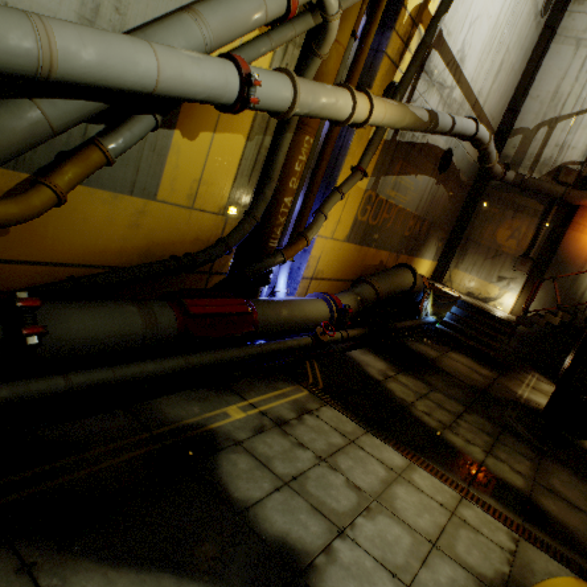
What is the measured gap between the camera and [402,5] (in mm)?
8557

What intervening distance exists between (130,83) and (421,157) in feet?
31.8

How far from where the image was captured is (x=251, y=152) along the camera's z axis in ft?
23.8

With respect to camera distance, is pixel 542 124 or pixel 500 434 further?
pixel 542 124

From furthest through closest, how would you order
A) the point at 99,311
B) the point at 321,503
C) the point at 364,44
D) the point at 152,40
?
the point at 364,44
the point at 99,311
the point at 152,40
the point at 321,503

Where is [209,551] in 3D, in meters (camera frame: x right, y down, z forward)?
(-0.66, 2.08, 3.42)

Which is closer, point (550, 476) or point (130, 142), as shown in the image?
point (130, 142)

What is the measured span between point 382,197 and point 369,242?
1297mm

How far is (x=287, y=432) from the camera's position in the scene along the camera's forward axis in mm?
5372

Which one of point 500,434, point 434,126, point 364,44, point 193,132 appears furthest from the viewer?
point 434,126

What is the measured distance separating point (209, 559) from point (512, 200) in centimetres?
1651

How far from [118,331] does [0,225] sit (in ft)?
5.46

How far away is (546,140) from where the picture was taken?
15.1m

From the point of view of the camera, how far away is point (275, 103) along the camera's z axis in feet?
18.2

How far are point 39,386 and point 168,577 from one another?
2226mm

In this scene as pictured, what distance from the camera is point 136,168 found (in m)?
5.88

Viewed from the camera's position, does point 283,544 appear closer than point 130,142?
Yes

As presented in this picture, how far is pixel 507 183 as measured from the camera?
15.2 m

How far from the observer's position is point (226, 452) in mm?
4639

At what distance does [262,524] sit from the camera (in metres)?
3.85

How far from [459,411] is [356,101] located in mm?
5926

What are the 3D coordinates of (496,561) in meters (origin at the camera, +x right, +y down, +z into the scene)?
(2.20, 2.90, 4.32)

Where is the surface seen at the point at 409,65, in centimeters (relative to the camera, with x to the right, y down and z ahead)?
(254, -491, 907)
